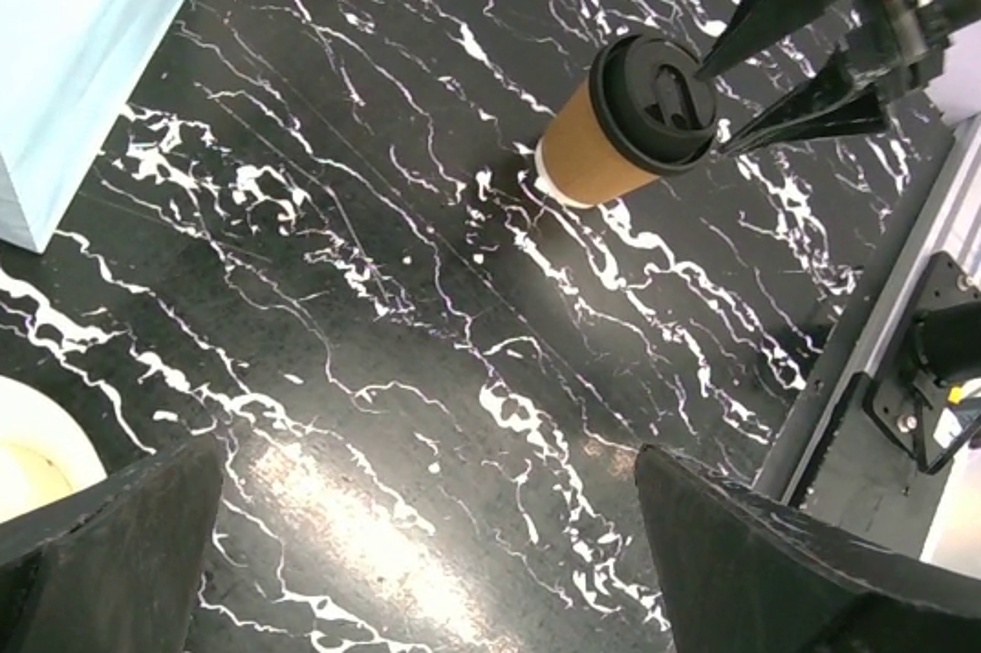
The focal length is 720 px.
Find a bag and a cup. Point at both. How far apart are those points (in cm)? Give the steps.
Bag: at (6, 35), depth ≈ 21.7 cm
Cup: at (636, 123), depth ≈ 39.6 cm
Offset across the image ≈ 24.4 cm
Depth offset = 39.6 - 21.7 = 17.9 cm
Straight-line distance = √(offset across the image² + depth offset²) = √(24.4² + 17.9²) = 30.3 cm
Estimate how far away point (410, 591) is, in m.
0.397
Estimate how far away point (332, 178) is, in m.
0.427
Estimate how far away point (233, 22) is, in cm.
42.2
